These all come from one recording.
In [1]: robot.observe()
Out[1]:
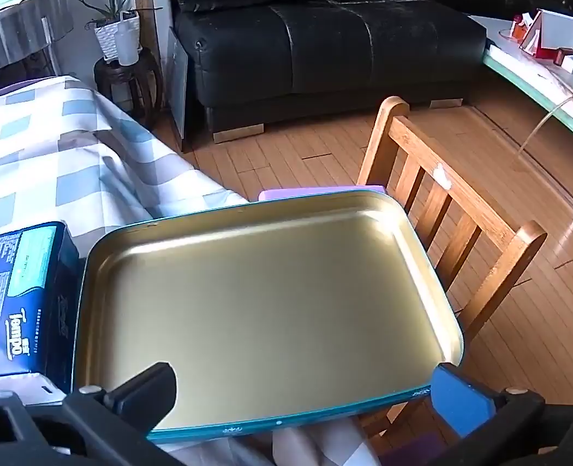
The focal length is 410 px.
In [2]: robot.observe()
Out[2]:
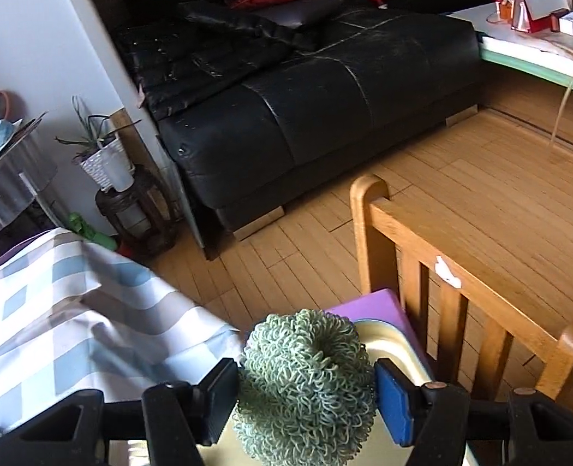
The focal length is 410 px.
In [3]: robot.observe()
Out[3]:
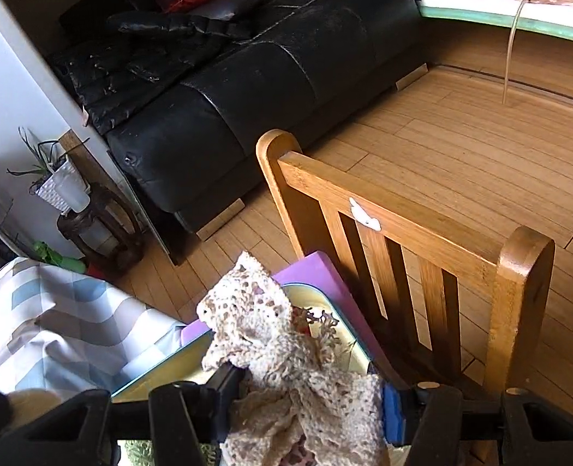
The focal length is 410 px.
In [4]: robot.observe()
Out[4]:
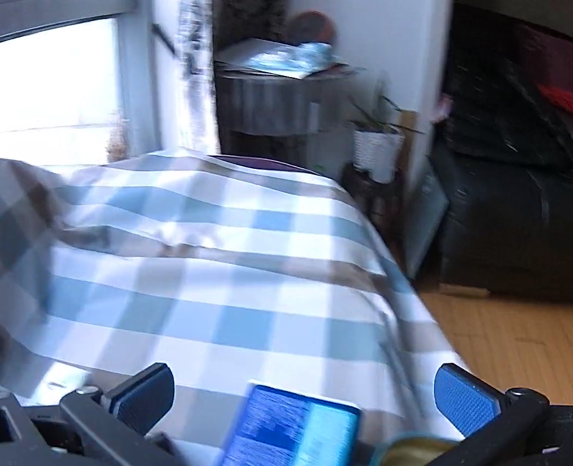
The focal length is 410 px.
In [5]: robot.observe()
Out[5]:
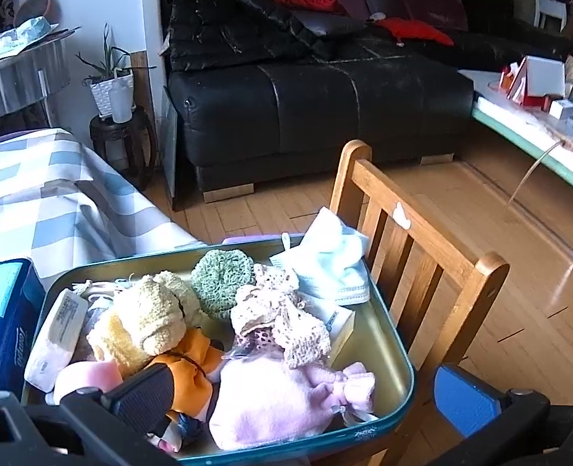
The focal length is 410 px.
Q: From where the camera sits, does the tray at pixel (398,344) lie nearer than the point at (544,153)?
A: Yes
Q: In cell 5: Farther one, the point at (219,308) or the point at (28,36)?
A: The point at (28,36)
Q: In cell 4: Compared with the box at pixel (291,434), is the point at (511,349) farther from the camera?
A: Yes
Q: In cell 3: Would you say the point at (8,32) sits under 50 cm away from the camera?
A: No
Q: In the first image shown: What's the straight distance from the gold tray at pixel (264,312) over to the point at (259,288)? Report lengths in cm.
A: 2.5 cm
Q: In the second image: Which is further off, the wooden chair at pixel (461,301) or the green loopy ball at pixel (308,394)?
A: The wooden chair
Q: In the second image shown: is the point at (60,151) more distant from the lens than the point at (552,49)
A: Yes
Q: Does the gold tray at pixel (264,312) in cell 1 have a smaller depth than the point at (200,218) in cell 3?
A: Yes
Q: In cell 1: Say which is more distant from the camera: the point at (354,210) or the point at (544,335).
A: The point at (544,335)
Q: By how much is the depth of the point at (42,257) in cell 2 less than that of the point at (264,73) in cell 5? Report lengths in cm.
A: 43.8 cm
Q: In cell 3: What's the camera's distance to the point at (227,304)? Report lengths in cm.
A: 14.8 cm
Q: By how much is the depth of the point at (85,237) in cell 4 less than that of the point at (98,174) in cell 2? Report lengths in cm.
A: 51.4 cm
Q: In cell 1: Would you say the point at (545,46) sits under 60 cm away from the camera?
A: No
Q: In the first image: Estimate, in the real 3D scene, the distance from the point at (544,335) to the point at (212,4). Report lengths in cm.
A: 122.0 cm
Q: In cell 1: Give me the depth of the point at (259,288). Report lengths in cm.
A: 36.1 cm
